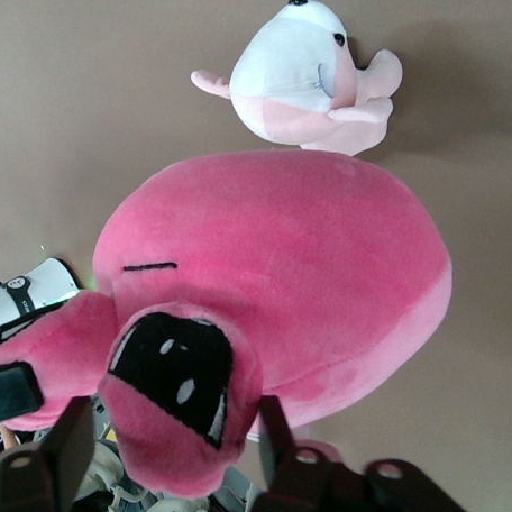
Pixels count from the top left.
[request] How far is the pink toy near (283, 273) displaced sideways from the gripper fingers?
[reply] Right: 1.7 inches
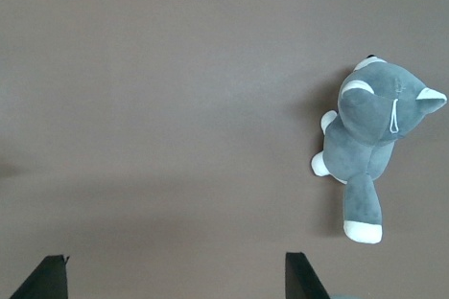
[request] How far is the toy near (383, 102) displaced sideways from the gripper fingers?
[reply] Right: 10.1 inches
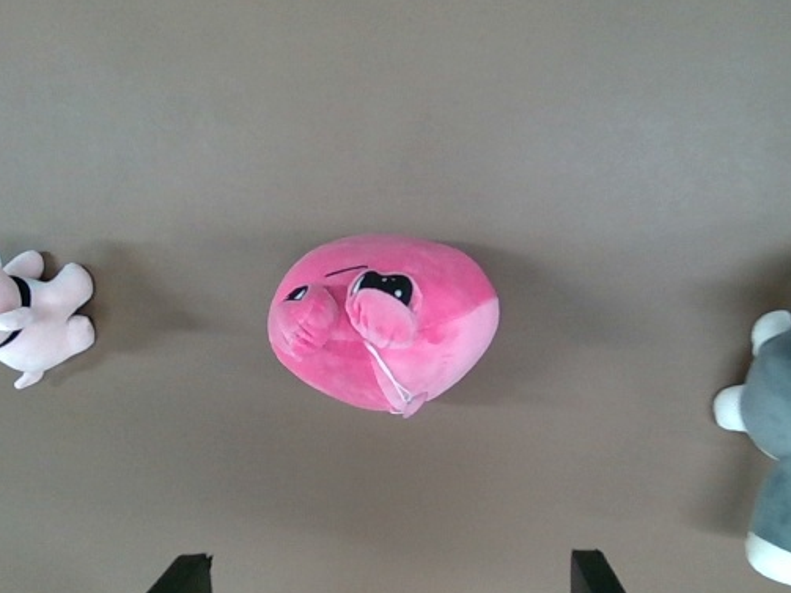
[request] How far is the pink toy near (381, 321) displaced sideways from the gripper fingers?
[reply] Left: 0.8 inches
